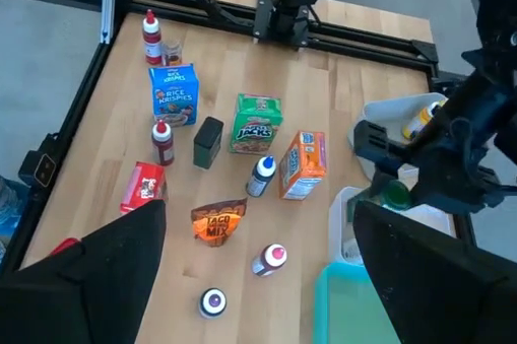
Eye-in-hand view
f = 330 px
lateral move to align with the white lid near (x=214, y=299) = Left: 33 millimeters
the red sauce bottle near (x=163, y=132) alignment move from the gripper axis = Left: 118 millimeters, down: 84 millimeters
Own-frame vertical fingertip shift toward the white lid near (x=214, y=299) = Down
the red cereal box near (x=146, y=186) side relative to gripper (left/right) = Left
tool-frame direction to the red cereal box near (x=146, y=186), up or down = Down
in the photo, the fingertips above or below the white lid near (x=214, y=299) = Above
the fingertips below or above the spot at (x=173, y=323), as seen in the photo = Above
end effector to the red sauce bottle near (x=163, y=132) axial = 393 millimeters
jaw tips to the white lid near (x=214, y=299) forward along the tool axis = 225 millimeters
